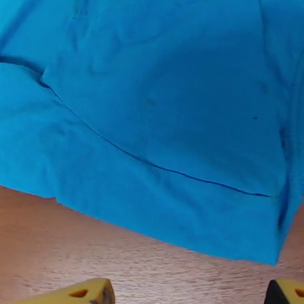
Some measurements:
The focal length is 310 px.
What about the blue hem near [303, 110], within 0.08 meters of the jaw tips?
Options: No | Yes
No
